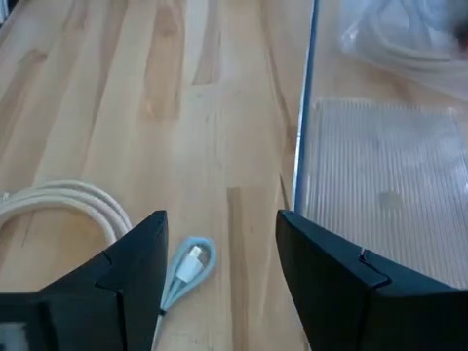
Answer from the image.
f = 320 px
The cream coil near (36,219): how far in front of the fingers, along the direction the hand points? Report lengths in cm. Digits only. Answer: 13.4
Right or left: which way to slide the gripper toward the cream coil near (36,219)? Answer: left
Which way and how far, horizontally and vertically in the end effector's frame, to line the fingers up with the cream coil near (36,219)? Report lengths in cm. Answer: 14.5 left, then 7.0 down
